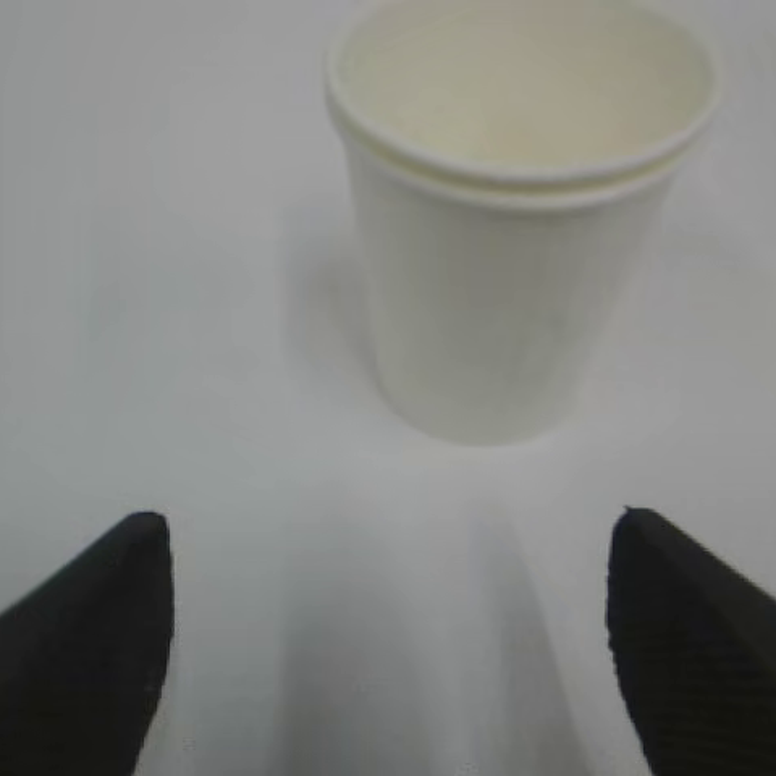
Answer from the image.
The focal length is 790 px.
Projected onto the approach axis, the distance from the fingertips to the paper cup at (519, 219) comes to 3cm.
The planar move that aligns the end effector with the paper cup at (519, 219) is 2cm to the right and 5cm up.
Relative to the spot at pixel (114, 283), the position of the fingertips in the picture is lower.
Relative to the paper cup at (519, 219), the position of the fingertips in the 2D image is lower.
